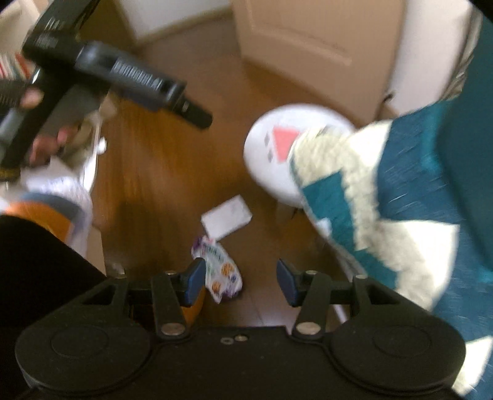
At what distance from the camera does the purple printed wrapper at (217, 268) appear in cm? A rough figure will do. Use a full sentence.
The purple printed wrapper at (217, 268) is at a depth of 55 cm.
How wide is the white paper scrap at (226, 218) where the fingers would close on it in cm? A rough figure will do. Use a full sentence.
The white paper scrap at (226, 218) is roughly 9 cm across.
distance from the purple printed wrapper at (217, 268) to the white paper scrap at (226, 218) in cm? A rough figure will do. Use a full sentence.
The straight-line distance between the purple printed wrapper at (217, 268) and the white paper scrap at (226, 218) is 14 cm.
